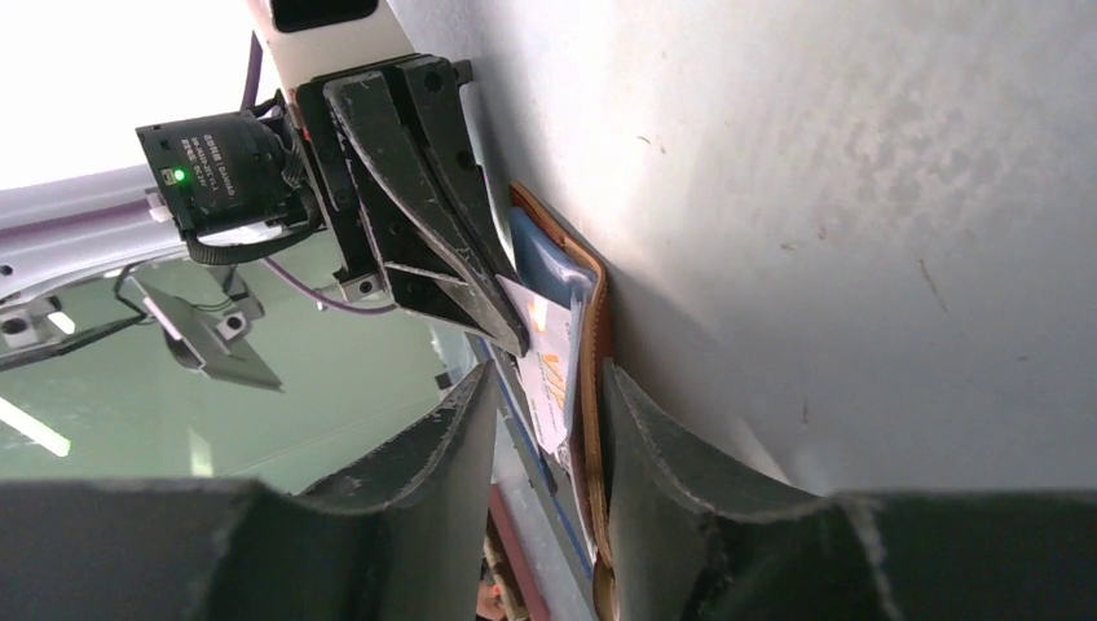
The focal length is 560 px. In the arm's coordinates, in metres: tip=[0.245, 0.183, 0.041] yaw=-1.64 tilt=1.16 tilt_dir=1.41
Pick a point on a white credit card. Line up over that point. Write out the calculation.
White credit card: at (546, 317)
Going straight down, the gripper lands at: (657, 335)
Gap right in the picture ≈ -0.038 m
Gap up in the picture ≈ -0.023 m (measured parallel to the ground, though from here the point appears above the landing spot)
Picture right, in the arm's axes = (cos(yaw), sin(yaw)) = (cos(-1.64), sin(-1.64)) = (-0.069, -0.998)
Picture up, in the arm's axes = (-sin(yaw), cos(yaw)) = (0.998, -0.069)
Move = gap right * picture right + gap up * picture up = -0.038 * (-0.069, -0.998) + (-0.023) * (0.998, -0.069) = (-0.020, 0.040) m
Target = tip + move = (0.245, 0.183) + (-0.020, 0.040) = (0.225, 0.223) m
Distance to move = sqrt((-0.020)^2 + 0.040^2) = 0.045 m
Lined up before moving (within 0.02 m)? 0.045 >= 0.02, so no
